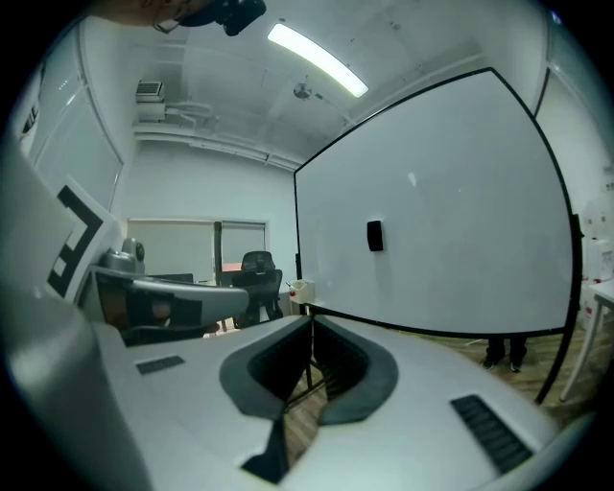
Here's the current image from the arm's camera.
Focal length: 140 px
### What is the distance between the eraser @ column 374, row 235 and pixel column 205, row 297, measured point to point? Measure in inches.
My estimate is 20 inches.

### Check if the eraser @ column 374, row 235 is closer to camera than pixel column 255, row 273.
Yes

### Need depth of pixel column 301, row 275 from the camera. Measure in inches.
Estimated at 34 inches.

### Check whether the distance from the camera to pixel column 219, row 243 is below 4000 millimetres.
Yes

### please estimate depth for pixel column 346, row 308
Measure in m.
It's roughly 0.61 metres from the lens.

